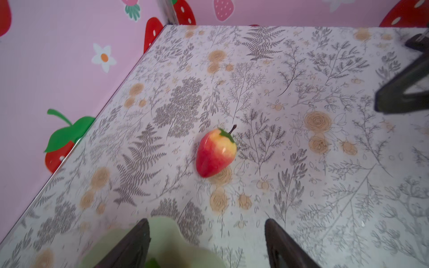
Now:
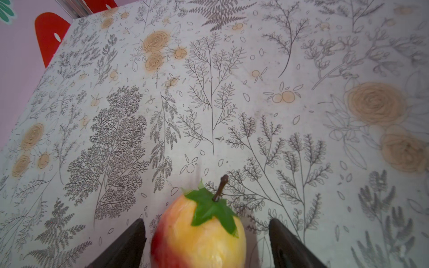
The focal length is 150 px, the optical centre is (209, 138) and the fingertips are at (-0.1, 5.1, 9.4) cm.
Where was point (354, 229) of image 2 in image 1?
[283, 166]
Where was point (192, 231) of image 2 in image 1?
[218, 136]
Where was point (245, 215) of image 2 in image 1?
[238, 151]
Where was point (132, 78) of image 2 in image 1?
[199, 74]
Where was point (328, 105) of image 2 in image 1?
[295, 116]
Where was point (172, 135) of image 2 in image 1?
[214, 109]
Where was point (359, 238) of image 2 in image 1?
[283, 170]
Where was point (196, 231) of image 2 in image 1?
[219, 137]
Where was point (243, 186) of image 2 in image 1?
[242, 140]
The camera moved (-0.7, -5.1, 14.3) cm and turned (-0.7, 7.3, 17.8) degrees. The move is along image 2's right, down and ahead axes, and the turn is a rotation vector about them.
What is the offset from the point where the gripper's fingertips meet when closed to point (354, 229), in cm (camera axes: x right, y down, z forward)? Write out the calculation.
In image 1: (283, 166)
Lens distortion: small
Without the rotation = (283, 166) rotated by (0.7, -7.3, -17.8) degrees = (265, 143)
Shift in x = 265 - 354 = -89 px
Pixels from centre = 265 - 209 = 56 px
Depth = (focal length × move right - pixels from centre × move ahead) / shift = (150 × (-0.7) - 56 × 14.3) / (-89) = (-105 - 800.8) / (-89) = -905.8 / (-89) = 10.2 cm
Right of the camera ≈ 9.9 cm
Down from the camera ≈ 5.7 cm
Offset = (right, down, depth) - fingertips = (9.9, 5.7, 10.2) - (-0.1, 5.1, 9.4) = (10.0, 0.6, 0.8) cm
Is that point where the fingertips would close? no
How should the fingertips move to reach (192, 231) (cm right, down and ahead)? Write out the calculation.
In image 1: (218, 136)
Lens distortion: small
Without the rotation = (218, 136) rotated by (0.7, -7.3, -17.8) degrees = (198, 134)
Shift in y = 134 - 231 = -97 px
Pixels from centre = 134 - 138 = -4 px
Depth = (focal length × move down - pixels from centre × move ahead) / shift = (150 × (-5.1) - (-4) × 14.3) / (-97) = (-765 - (-57.2)) / (-97) = -707.8 / (-97) = 7.3 cm
Right of the camera ≈ -0.8 cm
Down from the camera ≈ 4.2 cm
Offset = (right, down, depth) - fingertips = (-0.8, 4.2, 7.3) - (-0.1, 5.1, 9.4) = (-0.7, -0.9, -2.1) cm
Is that point where the fingertips would close? maybe
